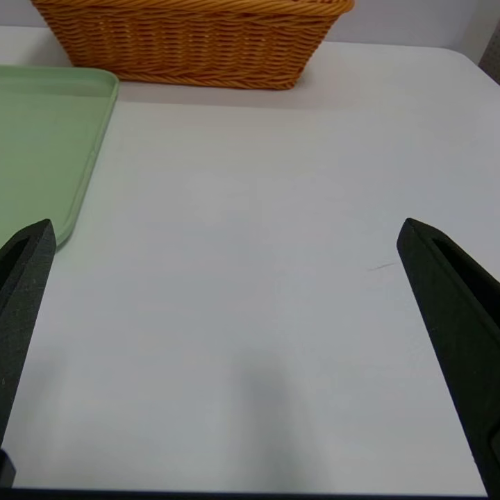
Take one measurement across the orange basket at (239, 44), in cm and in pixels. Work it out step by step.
Real size ~ 24.0 cm
Opposite edges: (61, 44), (318, 44)
Size in the image = 318 - 61 = 257 px
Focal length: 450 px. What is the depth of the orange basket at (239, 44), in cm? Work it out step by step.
Distance = focal length * real size / size in the image = 450 * 24.0 / 257 = 42.0 cm
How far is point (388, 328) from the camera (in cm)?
23.6
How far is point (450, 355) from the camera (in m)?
0.09
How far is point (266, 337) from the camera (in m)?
0.23
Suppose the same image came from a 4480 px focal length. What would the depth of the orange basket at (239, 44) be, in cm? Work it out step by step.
Distance = focal length * real size / size in the image = 4480 * 24.0 / 257 = 418.4 cm
